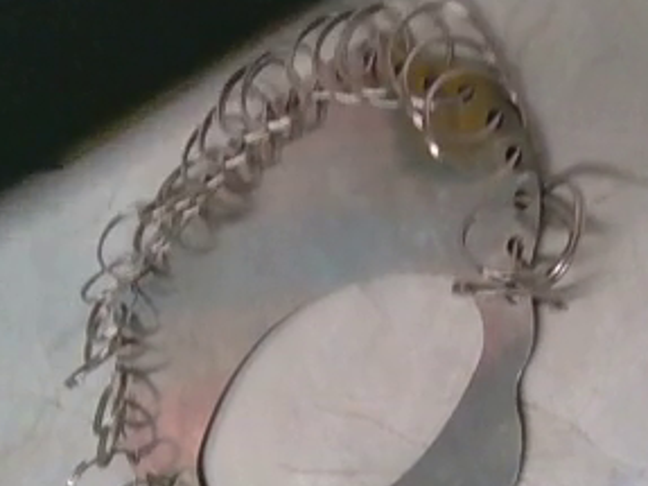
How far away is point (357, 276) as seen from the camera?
8.46 inches

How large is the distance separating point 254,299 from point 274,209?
0.084ft

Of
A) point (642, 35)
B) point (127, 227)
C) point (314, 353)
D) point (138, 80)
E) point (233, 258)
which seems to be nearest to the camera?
point (138, 80)

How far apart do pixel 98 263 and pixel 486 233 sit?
0.513 ft

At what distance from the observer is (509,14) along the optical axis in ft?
0.597

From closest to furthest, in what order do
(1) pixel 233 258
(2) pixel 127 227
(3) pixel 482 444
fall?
(3) pixel 482 444 → (1) pixel 233 258 → (2) pixel 127 227

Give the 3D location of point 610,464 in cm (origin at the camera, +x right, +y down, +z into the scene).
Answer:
(5.6, 4.3, 16.6)

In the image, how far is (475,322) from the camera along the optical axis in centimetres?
18.9

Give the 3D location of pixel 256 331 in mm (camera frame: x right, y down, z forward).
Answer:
(-18, 24, 243)

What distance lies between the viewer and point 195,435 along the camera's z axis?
26.5cm

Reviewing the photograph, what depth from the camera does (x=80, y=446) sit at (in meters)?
0.312

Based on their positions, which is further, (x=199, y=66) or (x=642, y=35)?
(x=642, y=35)

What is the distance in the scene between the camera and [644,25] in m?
0.160

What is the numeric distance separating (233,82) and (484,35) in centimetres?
8.4

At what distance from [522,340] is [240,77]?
0.110 meters

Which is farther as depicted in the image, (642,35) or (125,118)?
(642,35)

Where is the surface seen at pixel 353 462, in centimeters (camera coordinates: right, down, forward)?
(0.8, 5.4, 21.8)

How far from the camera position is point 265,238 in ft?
0.785

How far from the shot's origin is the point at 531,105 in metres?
0.178

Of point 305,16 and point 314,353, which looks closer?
point 305,16

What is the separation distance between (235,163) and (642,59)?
12.0cm

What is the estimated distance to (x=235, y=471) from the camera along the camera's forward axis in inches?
9.88

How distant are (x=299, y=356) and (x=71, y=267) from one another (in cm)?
11.5
